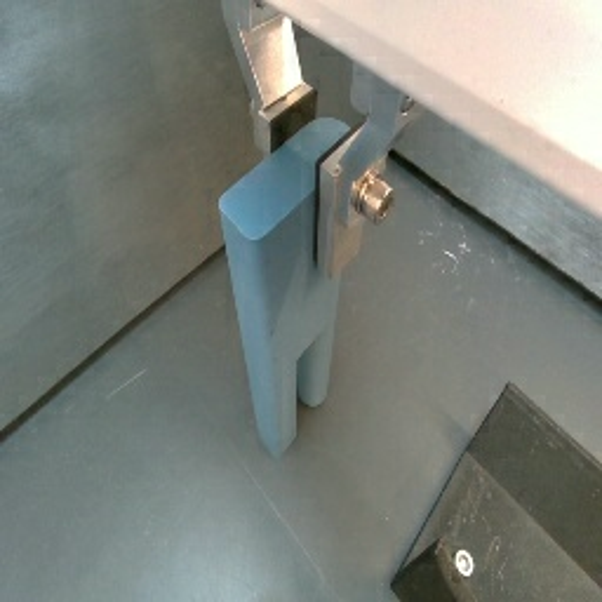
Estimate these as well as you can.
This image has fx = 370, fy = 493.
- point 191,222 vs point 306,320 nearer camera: point 306,320
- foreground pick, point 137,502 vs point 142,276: point 137,502
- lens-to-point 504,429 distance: 21.3 centimetres
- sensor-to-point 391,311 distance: 28.0 centimetres
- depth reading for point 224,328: 27.2 centimetres
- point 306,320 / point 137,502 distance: 13.5 centimetres
